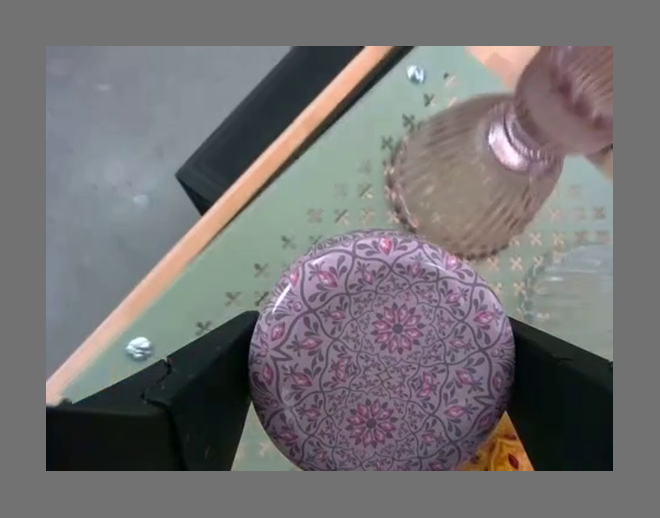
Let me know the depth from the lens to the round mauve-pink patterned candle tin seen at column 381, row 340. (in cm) 8.6
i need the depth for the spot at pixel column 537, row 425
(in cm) 8.1
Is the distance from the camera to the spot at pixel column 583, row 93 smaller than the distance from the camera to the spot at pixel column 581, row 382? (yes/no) no
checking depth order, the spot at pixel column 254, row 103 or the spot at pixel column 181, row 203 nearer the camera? spot at pixel column 254, row 103
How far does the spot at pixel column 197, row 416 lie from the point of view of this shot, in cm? 7.0
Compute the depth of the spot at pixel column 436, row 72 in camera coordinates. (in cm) 18.4
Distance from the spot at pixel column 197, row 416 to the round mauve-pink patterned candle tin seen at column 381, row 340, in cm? 4.0
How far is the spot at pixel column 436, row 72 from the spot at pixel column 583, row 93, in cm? 10.3
